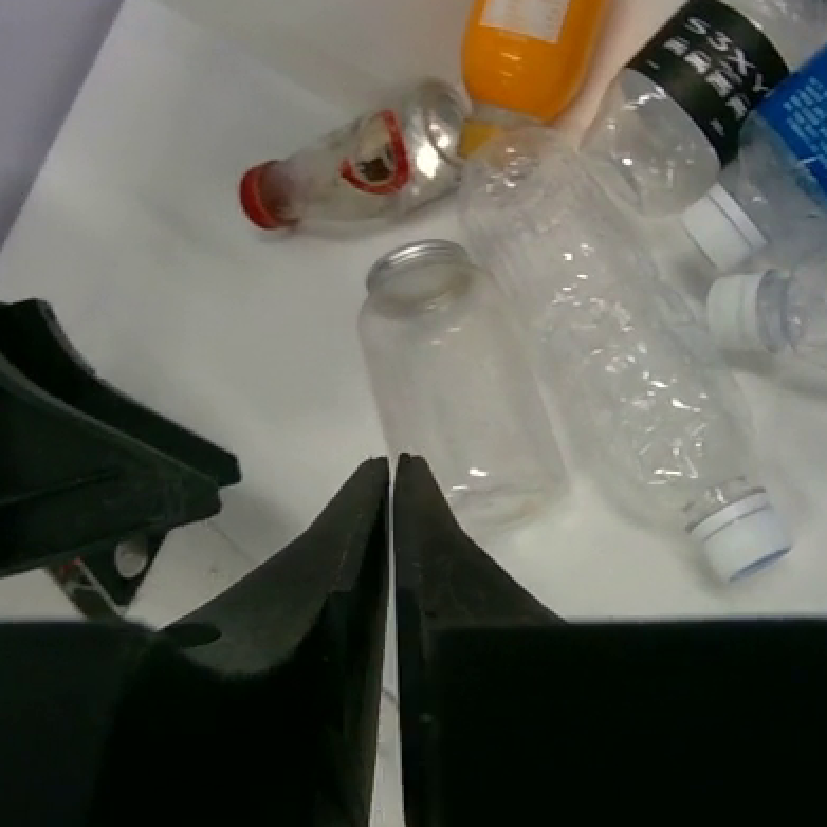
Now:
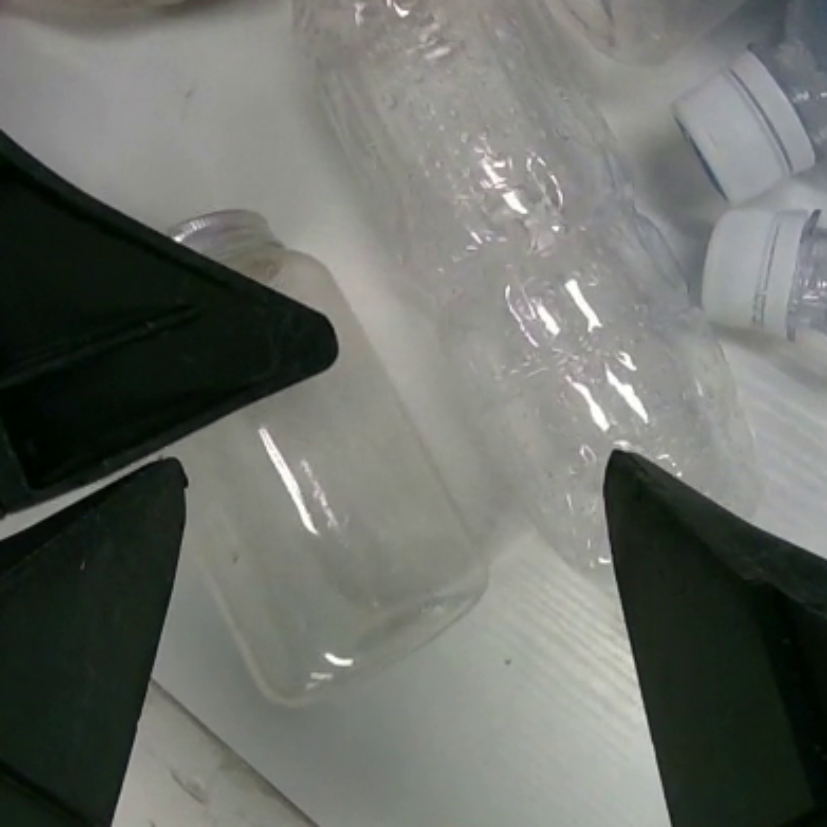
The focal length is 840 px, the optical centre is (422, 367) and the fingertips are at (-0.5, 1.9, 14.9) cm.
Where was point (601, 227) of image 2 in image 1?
[636, 296]
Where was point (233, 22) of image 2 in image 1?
[434, 222]
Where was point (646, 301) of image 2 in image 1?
[667, 331]
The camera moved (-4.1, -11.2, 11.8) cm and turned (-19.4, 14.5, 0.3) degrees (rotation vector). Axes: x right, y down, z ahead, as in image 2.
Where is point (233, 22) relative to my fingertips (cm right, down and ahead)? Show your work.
Same point in image 1: (434, 222)
Lens distortion: small
Corrected for the turn = (434, 222) rotated by (19.4, -14.5, -0.3) degrees = (201, -114)
Shift in y = -114 - 22 = -136 px
Pixels from centre = -114 - 367 = -481 px
Depth = (focal length * move down - pixels from centre * move ahead) / shift = (840 * (-11.2) - (-481) * 11.8) / (-136) = (-9408 - (-5675.8)) / (-136) = -3732.2 / (-136) = 27.4 cm
Right of the camera: about -6.2 cm
Down from the camera: about -11.4 cm
From the fingertips = (right, down, depth) - fingertips = (-6.2, -11.4, 27.4) - (-0.5, 1.9, 14.9) = (-5.7, -13.3, 12.5) cm
Between the fingers? no
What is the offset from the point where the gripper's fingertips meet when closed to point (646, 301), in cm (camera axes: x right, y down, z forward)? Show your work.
Same point in image 1: (667, 331)
Lens distortion: small
Corrected for the turn = (667, 331) rotated by (19.4, -14.5, -0.3) degrees = (455, 36)
Shift in y = 36 - 301 = -265 px
Pixels from centre = 36 - 367 = -331 px
Depth = (focal length * move down - pixels from centre * move ahead) / shift = (840 * (-11.2) - (-331) * 11.8) / (-265) = (-9408 - (-3905.8)) / (-265) = -5502.2 / (-265) = 20.8 cm
Right of the camera = (x - centre x) * depth / focal length = (646 - 422) * 20.8 / 840 = 5.5 cm
Down from the camera = (y - centre y) * depth / focal length = (301 - 367) * 20.8 / 840 = -1.6 cm
From the fingertips = (right, down, depth) - fingertips = (5.5, -1.6, 20.8) - (-0.5, 1.9, 14.9) = (6.0, -3.5, 5.9) cm
Between the fingers? no
